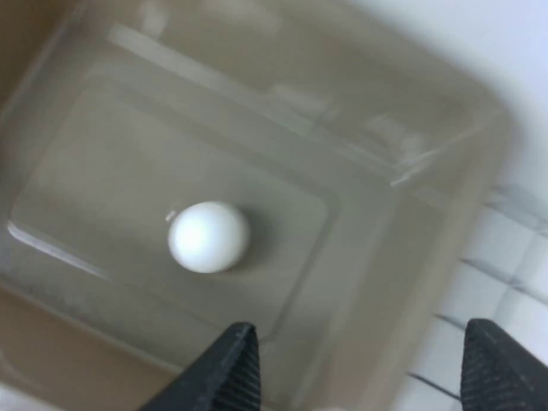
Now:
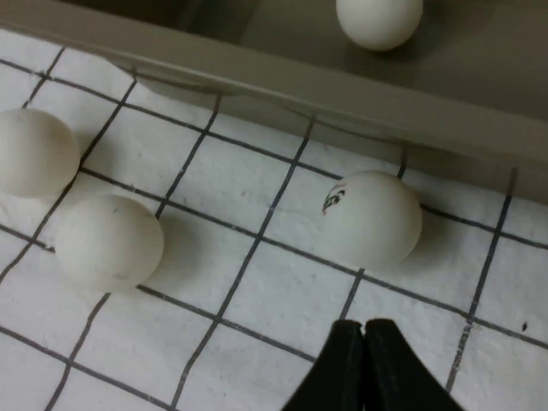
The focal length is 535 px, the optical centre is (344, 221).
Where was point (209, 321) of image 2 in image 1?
out of view
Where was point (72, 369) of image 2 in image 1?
out of view
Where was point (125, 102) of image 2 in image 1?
out of view
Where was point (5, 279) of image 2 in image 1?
out of view
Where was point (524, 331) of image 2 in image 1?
out of view
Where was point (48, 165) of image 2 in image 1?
out of view
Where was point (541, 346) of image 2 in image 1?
out of view
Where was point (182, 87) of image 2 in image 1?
out of view
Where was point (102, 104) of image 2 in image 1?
out of view
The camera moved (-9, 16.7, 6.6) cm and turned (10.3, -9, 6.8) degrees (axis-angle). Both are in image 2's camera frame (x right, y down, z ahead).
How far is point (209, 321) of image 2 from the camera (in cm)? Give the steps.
In image 1: out of view, so can't triangulate
Depth ≈ 22.3 cm
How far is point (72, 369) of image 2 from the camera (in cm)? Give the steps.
In image 1: out of view, so can't triangulate
Depth ≈ 22.0 cm
